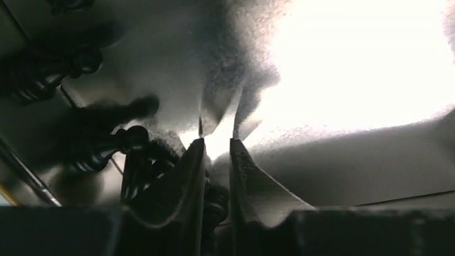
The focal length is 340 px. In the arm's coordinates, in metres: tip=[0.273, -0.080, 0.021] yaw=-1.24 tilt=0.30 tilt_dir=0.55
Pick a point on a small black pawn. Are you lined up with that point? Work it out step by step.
Small black pawn: at (37, 72)
Where the gripper would land: (217, 128)
Offset right in the image ~ -0.063 m
Offset up in the image ~ 0.039 m
Image right, in the arm's axes = (cos(yaw), sin(yaw)) = (cos(-1.24), sin(-1.24)) = (0.325, -0.946)
Image up, in the arm's axes = (-sin(yaw), cos(yaw)) = (0.946, 0.325)
Move = offset right * image right + offset up * image up = -0.063 * (0.325, -0.946) + 0.039 * (0.946, 0.325) = (0.016, 0.072) m
Goal = tip + move = (0.273, -0.080) + (0.016, 0.072) = (0.289, -0.008) m
Length of the move = sqrt(0.016**2 + 0.072**2) = 0.074 m
Lined up (within 0.02 m)? 0.074 >= 0.02, so no
